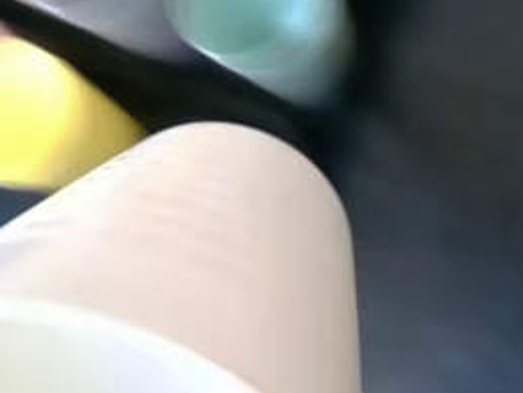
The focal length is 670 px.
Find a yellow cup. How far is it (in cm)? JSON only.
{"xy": [35, 128], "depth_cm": 32.9}
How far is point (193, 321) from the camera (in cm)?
7.4
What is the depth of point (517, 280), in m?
0.344
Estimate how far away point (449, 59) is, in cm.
36.2
